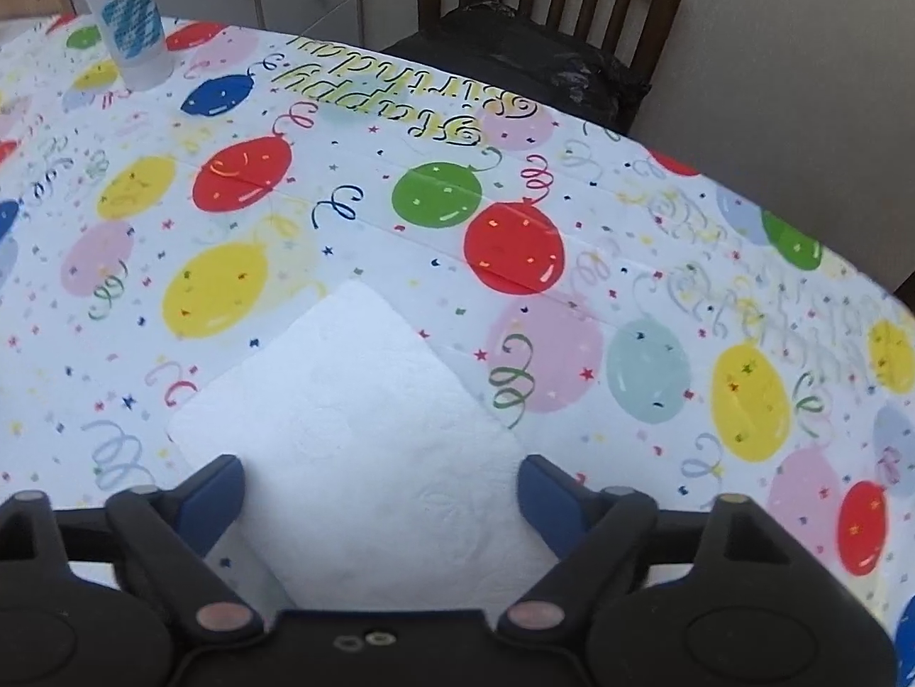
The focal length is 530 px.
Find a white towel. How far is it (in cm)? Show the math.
Position in the image: (379, 473)
Endpoints: (270, 567), (479, 404)
Size in pixels = √((479 - 270)² + (567 - 404)²) = 265 px
Actual size ≈ 8.5 cm
Depth = focal length · actual size / size in pixels = 530 · 8.5 / 265 = 17.0 cm
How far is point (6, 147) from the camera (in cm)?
26.4
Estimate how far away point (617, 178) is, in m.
0.227
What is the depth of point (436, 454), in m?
0.165
